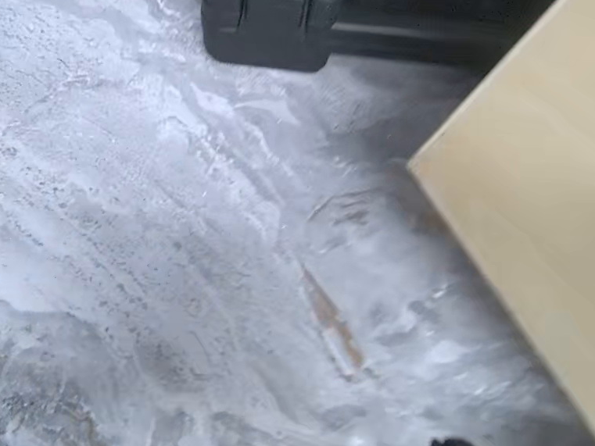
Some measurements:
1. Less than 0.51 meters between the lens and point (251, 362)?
Yes
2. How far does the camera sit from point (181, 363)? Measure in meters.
The camera is 0.226 meters from point (181, 363).
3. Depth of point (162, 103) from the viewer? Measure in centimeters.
28.5 centimeters, roughly.
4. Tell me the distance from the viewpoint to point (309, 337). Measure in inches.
Point (309, 337) sits about 9.5 inches away.
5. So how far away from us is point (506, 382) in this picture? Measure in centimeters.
25.0 centimeters, roughly.
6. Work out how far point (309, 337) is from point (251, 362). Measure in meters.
My estimate is 0.028 meters.
